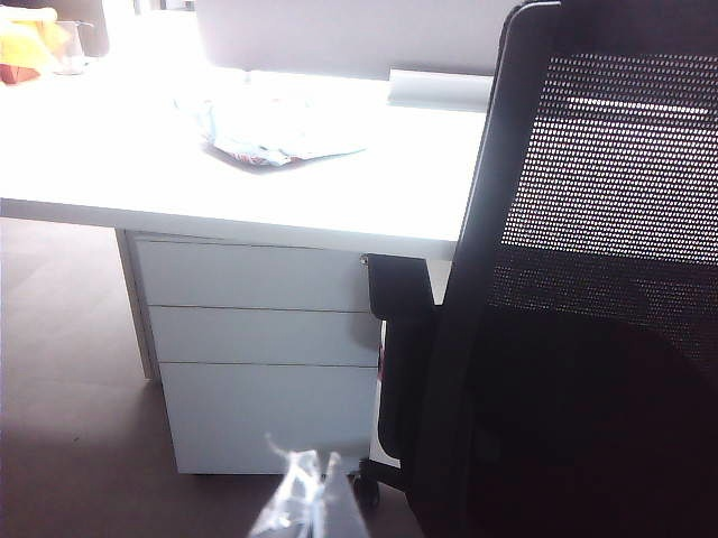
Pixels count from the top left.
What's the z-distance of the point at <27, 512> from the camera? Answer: Approx. 1048 mm.
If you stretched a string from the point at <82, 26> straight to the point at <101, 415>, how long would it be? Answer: Approx. 916 mm.
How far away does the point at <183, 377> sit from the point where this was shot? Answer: Approx. 995 mm.
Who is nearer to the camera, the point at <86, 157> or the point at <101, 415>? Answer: The point at <86, 157>.
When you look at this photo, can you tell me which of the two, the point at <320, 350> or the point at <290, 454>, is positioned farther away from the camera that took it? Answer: The point at <290, 454>.
